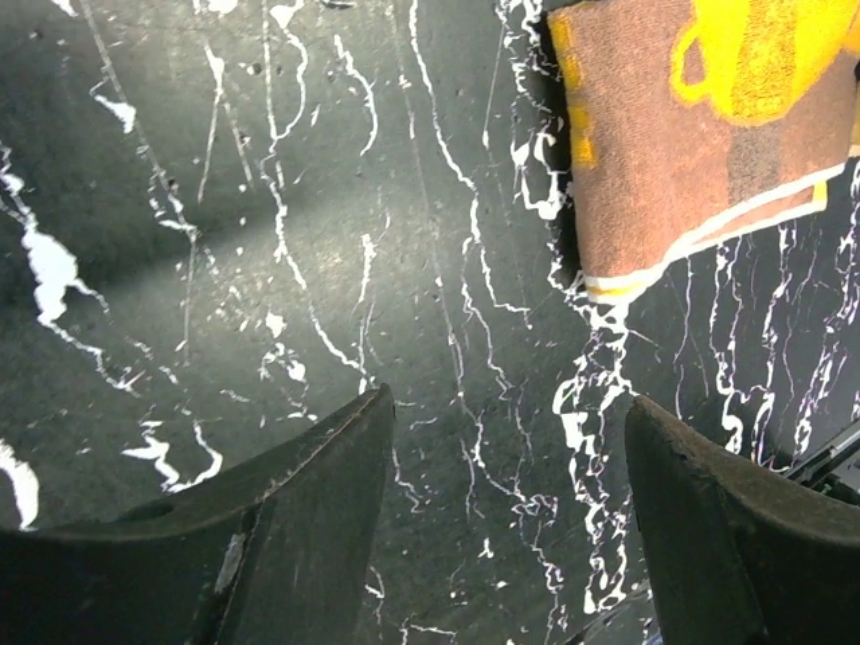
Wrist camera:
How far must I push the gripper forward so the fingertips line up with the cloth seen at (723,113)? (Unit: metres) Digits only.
0.186
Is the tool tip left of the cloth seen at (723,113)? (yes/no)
Yes.
